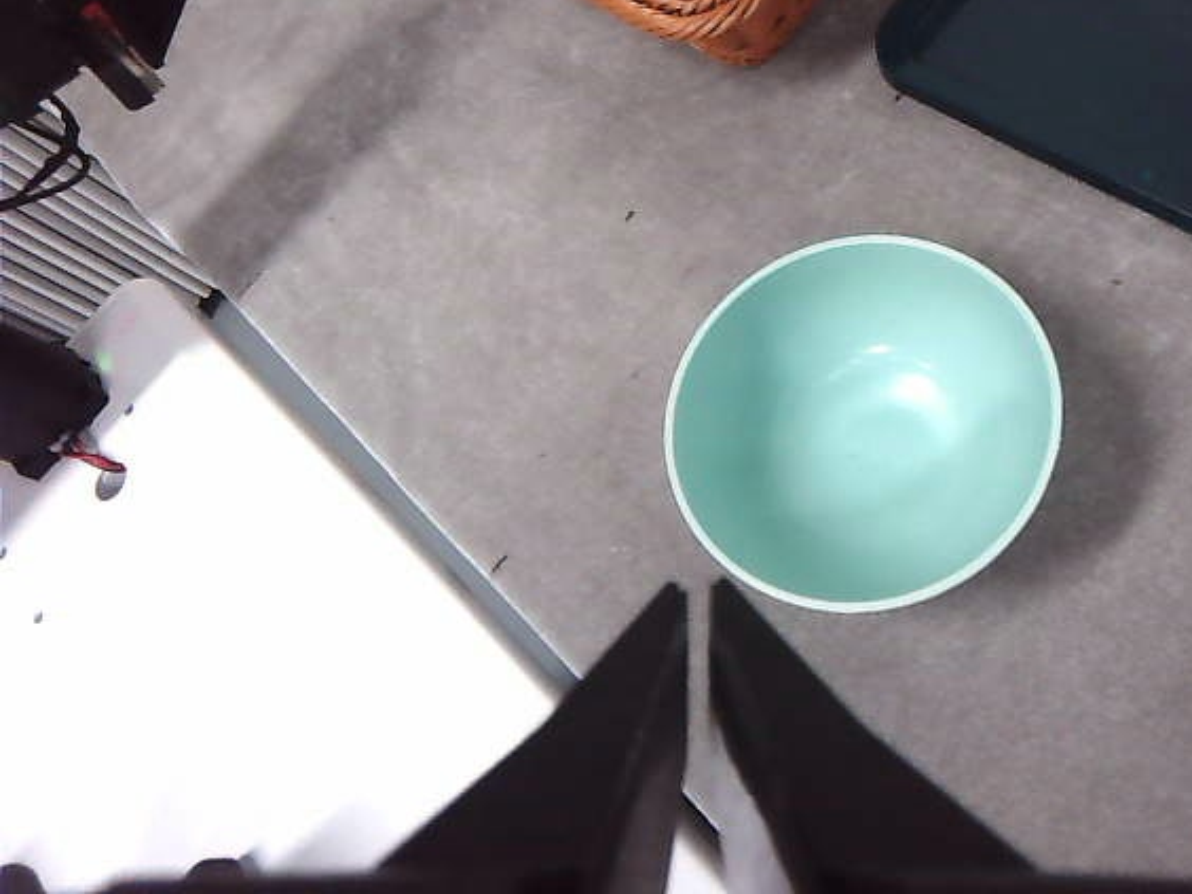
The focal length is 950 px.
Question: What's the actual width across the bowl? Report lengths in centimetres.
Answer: 11.7 centimeters

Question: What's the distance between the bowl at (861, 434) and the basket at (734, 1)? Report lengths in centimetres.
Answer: 16.9 centimeters

